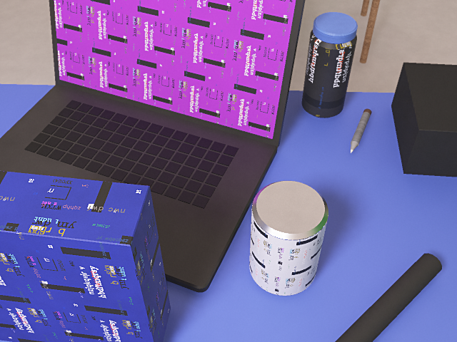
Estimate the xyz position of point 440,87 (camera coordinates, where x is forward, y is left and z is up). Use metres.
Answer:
(0.686, -0.275, 0.109)

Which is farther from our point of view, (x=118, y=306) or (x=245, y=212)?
(x=245, y=212)

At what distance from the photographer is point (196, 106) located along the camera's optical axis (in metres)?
0.73

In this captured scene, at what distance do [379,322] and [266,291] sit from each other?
0.12m

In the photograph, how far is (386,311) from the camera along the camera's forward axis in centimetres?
52.8

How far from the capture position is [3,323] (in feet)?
1.65

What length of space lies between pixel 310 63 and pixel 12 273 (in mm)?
460

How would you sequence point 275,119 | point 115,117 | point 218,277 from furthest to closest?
point 115,117
point 275,119
point 218,277

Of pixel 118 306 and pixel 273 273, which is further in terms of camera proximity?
pixel 273 273

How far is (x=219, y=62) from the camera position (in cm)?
68.1

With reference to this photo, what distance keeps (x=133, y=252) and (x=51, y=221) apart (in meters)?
0.07

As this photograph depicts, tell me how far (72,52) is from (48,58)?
1.63 metres

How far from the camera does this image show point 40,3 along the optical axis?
2579 mm

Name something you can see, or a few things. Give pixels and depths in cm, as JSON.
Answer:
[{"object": "can", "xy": [286, 236], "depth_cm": 48.9}, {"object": "laptop", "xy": [166, 112], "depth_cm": 75.0}]

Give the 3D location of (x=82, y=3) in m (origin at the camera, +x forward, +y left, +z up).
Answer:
(0.717, 0.198, 0.228)

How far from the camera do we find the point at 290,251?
50.2 centimetres

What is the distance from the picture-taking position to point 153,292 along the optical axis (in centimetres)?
46.7

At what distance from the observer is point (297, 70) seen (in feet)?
7.22
